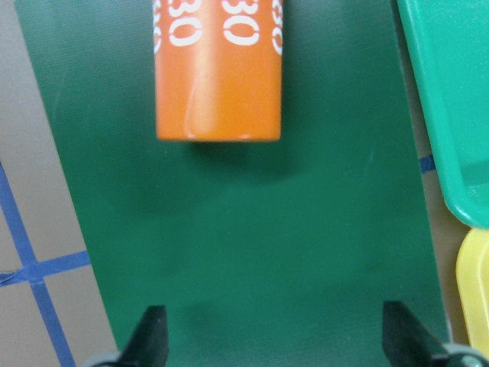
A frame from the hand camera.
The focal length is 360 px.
Could you tell me the side and height adjustment to line the gripper up with the green tray near (447, 34)? (in millimetres) Answer: Translate 106mm right and 139mm up.
The orange cylinder within 200mm of the fingers' ends? Answer: yes
How much more must the gripper move forward for its fingers to be level with the green tray near (447, 34)? (in millimetres) Answer: That'd be 64mm.
